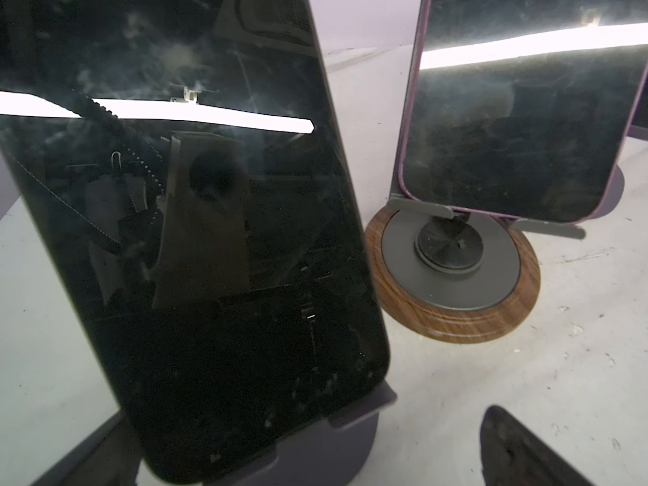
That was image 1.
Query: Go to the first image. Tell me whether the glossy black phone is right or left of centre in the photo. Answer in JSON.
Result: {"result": "left"}
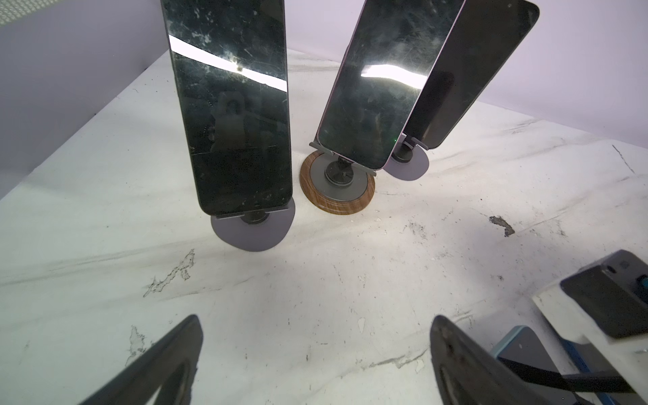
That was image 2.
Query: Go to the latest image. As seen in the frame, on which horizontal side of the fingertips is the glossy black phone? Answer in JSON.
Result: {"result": "left"}
